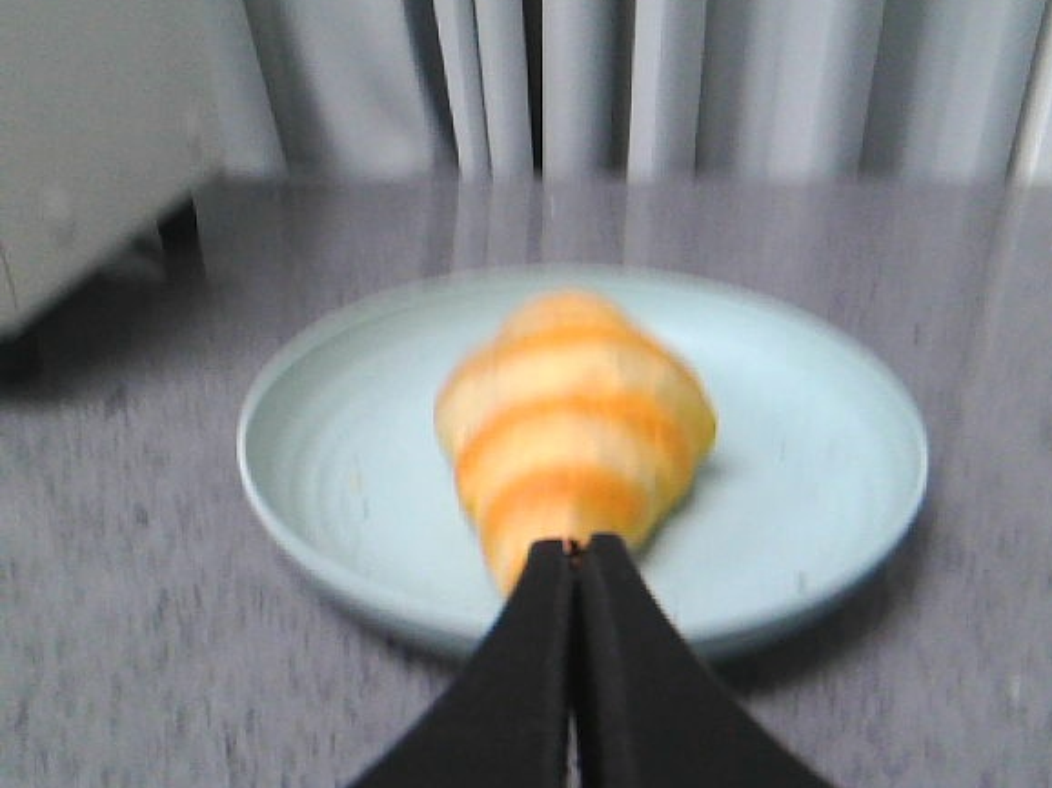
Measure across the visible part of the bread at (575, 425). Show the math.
Actual span ≈ 7.4 cm
Endpoints: (453, 469), (699, 382)
Apparent span = √((699 − 453)² + (469 − 382)²) = 261 px
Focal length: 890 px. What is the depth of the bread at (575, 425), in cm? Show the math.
Depth = focal length × actual span ÷ apparent span = 890 × 7.4 ÷ 261 = 25.2 cm
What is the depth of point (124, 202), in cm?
36.1
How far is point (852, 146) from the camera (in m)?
0.601
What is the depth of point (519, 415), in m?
0.239
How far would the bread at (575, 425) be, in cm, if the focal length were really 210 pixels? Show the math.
Depth = focal length × actual span ÷ apparent span = 210 × 7.4 ÷ 261 = 6.0 cm
